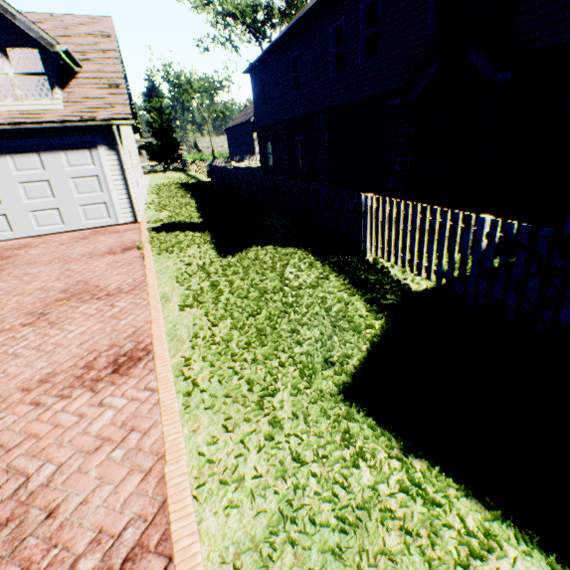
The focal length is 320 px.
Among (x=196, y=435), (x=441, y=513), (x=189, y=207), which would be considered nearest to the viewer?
(x=441, y=513)

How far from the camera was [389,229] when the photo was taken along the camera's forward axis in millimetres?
5970

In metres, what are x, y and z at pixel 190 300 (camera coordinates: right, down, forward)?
(-1.70, 0.28, 5.86)

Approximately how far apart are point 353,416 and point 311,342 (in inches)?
49.9

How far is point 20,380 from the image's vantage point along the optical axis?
4.30 meters

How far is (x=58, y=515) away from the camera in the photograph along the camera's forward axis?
278 cm

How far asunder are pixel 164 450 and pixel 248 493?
950mm

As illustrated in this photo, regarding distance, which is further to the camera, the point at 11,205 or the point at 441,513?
the point at 11,205

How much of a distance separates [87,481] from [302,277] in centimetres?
444

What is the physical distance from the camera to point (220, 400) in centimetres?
380

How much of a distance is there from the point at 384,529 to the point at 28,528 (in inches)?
112

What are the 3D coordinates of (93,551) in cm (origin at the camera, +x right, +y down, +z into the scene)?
(-145, 201, 254)

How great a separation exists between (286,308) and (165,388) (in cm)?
212

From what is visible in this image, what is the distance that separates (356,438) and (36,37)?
520 inches

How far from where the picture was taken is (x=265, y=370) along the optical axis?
402cm

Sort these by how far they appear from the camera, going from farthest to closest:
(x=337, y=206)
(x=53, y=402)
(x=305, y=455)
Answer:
(x=337, y=206)
(x=53, y=402)
(x=305, y=455)

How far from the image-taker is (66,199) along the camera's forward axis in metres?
11.2

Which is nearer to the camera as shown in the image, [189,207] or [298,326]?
[298,326]

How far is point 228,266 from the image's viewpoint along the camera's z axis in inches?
274

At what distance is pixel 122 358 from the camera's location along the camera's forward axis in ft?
14.9

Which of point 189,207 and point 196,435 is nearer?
point 196,435

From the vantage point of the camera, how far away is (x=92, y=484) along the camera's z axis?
2983 millimetres

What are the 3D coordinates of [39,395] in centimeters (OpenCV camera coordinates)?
(-297, 133, 402)
